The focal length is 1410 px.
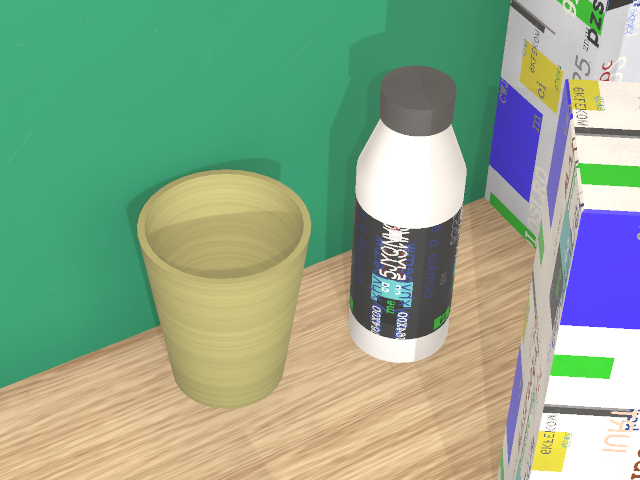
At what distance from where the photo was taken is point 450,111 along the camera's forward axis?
55.4 cm

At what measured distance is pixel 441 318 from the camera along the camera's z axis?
0.62m

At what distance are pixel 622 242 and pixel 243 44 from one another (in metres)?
0.22

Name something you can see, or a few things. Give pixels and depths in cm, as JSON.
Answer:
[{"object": "bottle", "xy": [407, 219], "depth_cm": 57.2}]

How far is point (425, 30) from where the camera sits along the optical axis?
0.62m

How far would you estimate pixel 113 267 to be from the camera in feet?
1.98

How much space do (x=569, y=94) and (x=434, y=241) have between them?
0.503 feet

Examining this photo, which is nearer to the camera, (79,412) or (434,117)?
(434,117)

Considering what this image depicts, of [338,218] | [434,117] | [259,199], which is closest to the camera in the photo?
[434,117]

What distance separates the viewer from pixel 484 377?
62.3 centimetres

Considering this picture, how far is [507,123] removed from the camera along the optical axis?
26.46 inches

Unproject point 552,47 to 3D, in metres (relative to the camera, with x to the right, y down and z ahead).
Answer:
(0.102, -0.085, 0.619)

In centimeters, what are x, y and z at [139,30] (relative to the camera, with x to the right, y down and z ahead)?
(-6.9, -8.0, 53.7)

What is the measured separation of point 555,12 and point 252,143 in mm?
143

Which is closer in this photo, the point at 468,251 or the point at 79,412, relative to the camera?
the point at 79,412

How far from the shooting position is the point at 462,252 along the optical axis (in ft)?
2.25

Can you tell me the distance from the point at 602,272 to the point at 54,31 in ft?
0.74

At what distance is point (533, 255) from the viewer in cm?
68.4
